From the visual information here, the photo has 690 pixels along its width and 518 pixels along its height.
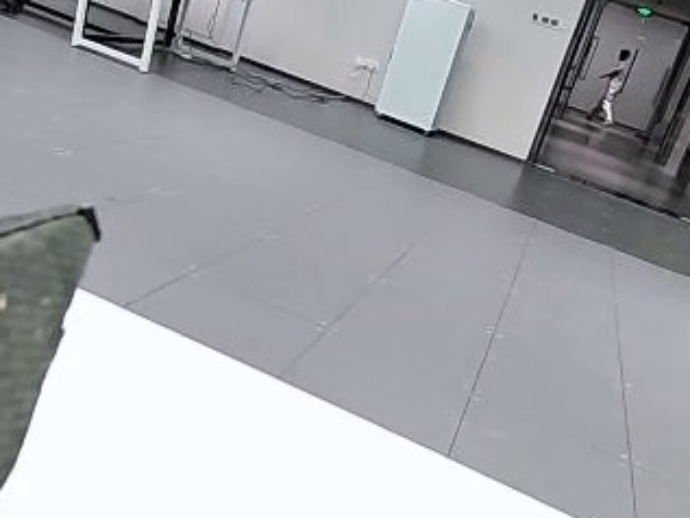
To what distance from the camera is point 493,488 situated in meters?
0.451

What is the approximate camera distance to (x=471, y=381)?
1997 millimetres

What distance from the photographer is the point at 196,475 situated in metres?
0.414

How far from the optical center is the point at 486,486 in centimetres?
45.2

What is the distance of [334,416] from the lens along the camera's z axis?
0.484 meters

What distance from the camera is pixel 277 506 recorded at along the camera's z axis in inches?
15.94
